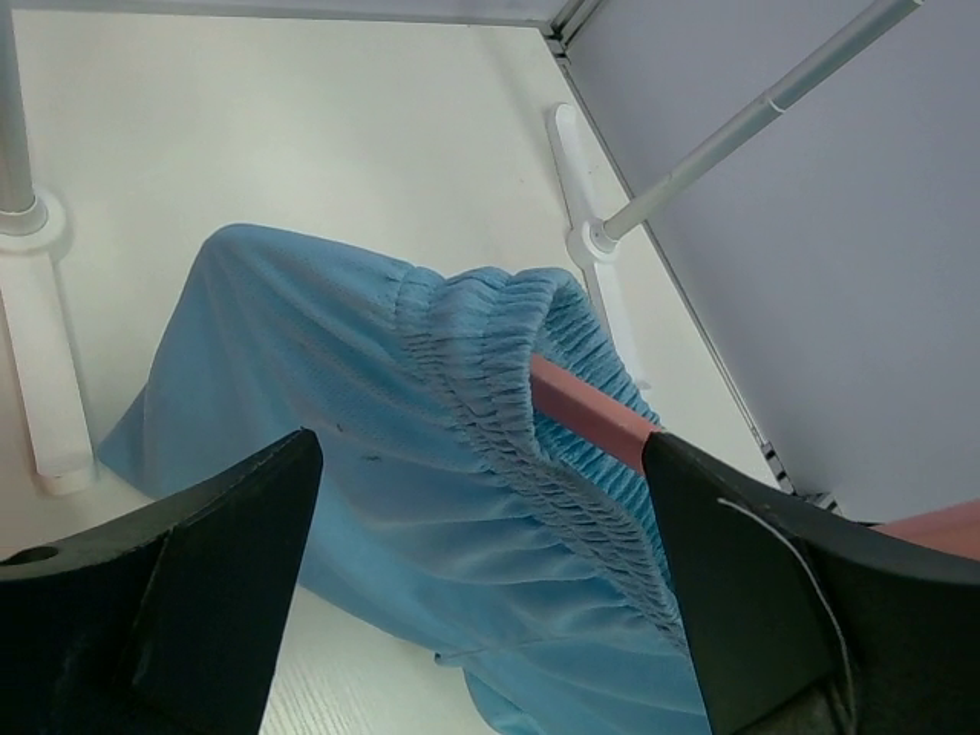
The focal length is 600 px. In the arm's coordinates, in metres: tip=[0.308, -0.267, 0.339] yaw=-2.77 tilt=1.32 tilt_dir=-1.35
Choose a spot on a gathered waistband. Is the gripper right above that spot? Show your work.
Gathered waistband: pixel (521, 398)
Spot straight below the gripper: (247, 566)
Offset right in the picture ≈ 0.004 m
Offset up in the picture ≈ 0.011 m
Picture right, in the arm's axes = (cos(yaw), sin(yaw)) = (cos(-2.77), sin(-2.77)) = (-0.932, -0.363)
Picture up, in the arm's axes = (-sin(yaw), cos(yaw)) = (0.363, -0.932)
Move = offset right * picture right + offset up * picture up = 0.004 * (-0.932, -0.363) + 0.011 * (0.363, -0.932) = (0.000, -0.012) m
Target = tip + move = (0.308, -0.267) + (0.000, -0.012) = (0.308, -0.279) m
Distance to move = sqrt(0.000^2 + (-0.012)^2) = 0.012 m
Lined up (within 0.02 m)? 0.012 < 0.02, so yes
